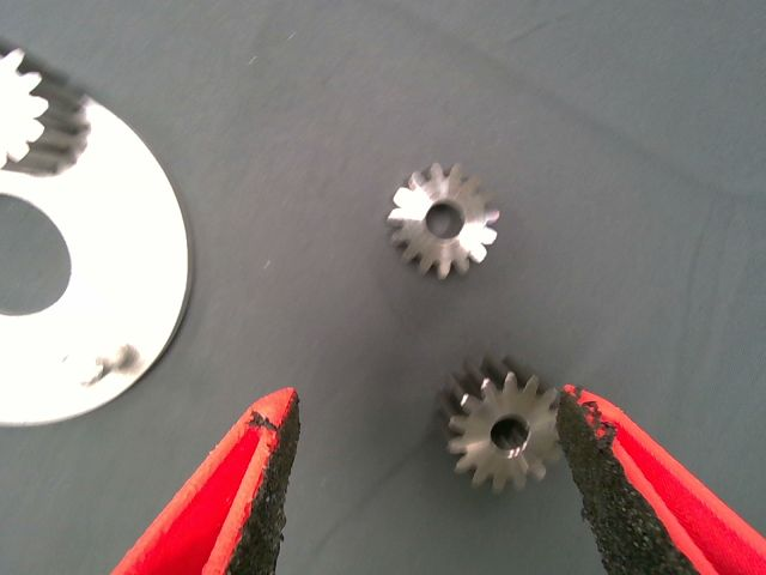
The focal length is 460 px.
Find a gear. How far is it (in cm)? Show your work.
Pixel: (450, 192)
Endpoints: (412, 176), (468, 260)
Size in the image = √((468 - 412)² + (260 - 176)²) = 101 px
Real size ≈ 4.3 cm
Depth = focal length · real size / size in the image = 460 · 4.3 / 101 = 19.6 cm
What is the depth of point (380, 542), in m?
0.22
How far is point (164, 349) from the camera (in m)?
0.20
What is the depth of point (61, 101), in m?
0.17
